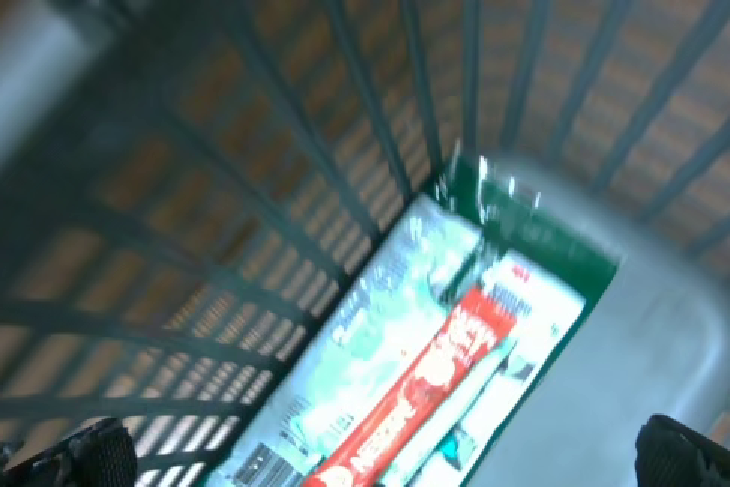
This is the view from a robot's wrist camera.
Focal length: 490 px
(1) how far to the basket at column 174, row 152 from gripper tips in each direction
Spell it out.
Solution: Left seven centimetres, then up four centimetres, then forward eight centimetres.
